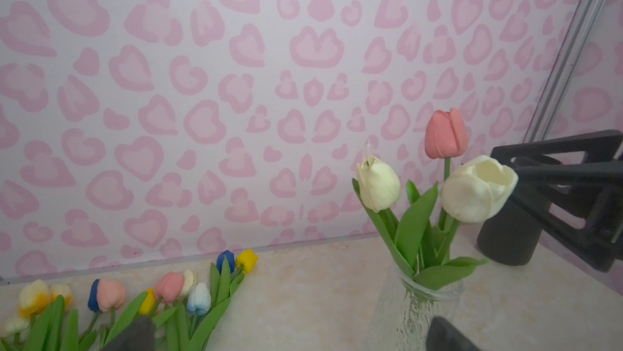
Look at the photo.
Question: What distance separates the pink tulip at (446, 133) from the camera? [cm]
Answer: 26.0

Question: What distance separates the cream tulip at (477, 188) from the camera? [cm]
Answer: 17.1

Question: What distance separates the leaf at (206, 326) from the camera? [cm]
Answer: 39.4

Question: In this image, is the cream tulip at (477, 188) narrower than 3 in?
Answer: Yes

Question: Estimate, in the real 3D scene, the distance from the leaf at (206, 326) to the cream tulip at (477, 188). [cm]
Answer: 37.2

